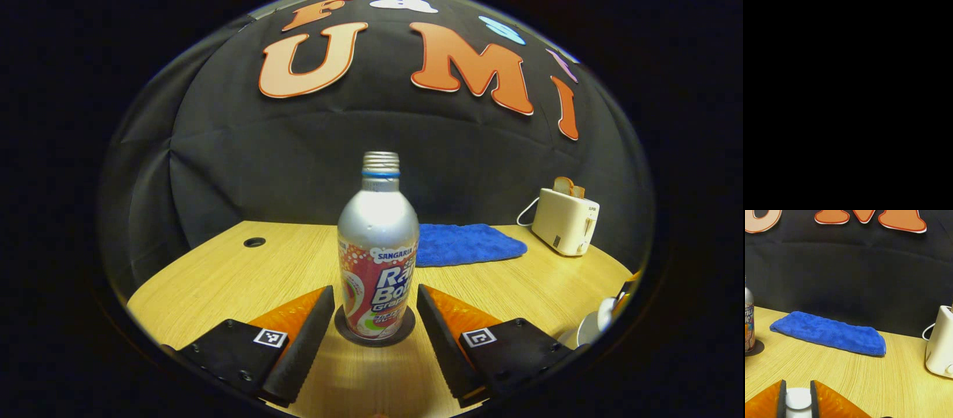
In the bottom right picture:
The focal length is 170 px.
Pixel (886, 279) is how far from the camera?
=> The range from the camera to pixel (886, 279) is 0.512 metres.
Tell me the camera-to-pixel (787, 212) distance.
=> From the viewpoint of this photo, pixel (787, 212) is 0.499 metres away.
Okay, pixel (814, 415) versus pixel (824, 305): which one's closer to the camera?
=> Of the two, pixel (814, 415) and pixel (824, 305), the one nearest the camera is pixel (814, 415).
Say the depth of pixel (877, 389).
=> The range from the camera to pixel (877, 389) is 0.291 metres.
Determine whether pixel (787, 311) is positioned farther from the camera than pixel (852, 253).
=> yes
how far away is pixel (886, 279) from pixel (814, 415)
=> The Euclidean distance from pixel (814, 415) to pixel (886, 279) measures 0.490 metres.
